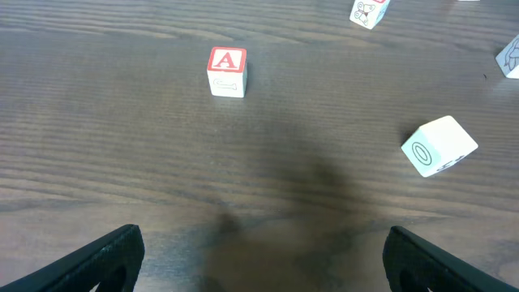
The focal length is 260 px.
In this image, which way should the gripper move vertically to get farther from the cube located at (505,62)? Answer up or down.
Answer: Down.
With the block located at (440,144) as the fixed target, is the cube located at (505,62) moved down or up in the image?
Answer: Down.
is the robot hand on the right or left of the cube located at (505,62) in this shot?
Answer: Left.
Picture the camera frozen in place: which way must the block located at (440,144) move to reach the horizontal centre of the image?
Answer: Left.
